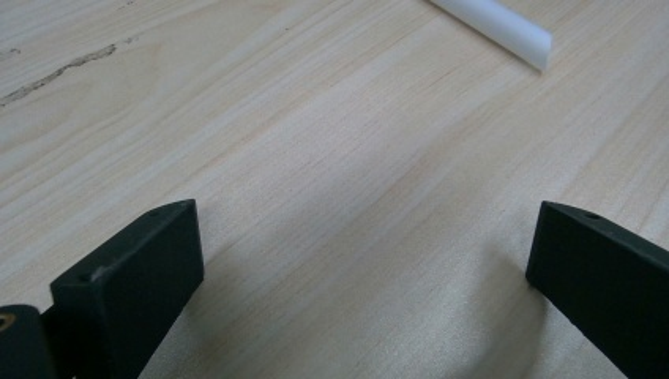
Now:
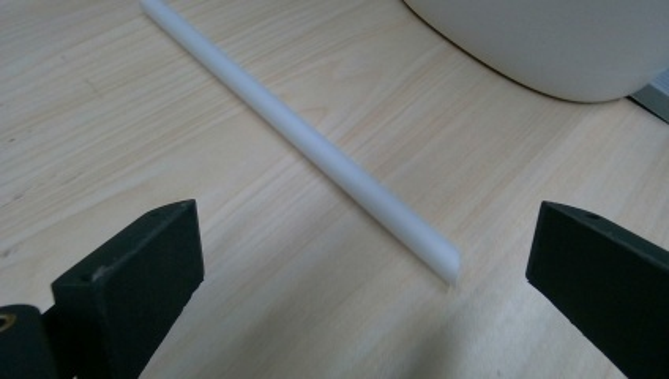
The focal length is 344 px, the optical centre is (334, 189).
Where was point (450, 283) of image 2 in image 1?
[541, 69]
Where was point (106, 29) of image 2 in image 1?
out of view
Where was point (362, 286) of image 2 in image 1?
[455, 70]
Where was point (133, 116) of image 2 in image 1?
out of view
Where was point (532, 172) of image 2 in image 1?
out of view
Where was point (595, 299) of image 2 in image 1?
on the gripper
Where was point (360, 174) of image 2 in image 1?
out of view
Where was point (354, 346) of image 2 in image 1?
[452, 112]
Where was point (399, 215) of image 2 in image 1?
[491, 10]
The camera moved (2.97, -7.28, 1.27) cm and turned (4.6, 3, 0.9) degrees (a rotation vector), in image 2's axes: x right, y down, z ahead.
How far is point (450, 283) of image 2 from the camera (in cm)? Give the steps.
Match in image 1: (541, 69)
Lens distortion: small
With the camera's turn undone = (541, 69) rotated by (-4.6, -3, -0.9) degrees = (511, 99)
Parallax in y = 99 - 283 = -184 px
Pixels from centre = 99 - 189 = -90 px
Depth = (focal length * move down - pixels from centre * move ahead) / parallax = (344 * (-7.28) - (-90) * 1.27) / (-184) = (-2504.32 - (-114.3)) / (-184) = -2390.02 / (-184) = 13.0 cm
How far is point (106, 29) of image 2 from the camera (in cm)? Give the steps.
Match in image 1: out of view, so can't triangulate
Depth ~ 19.9 cm
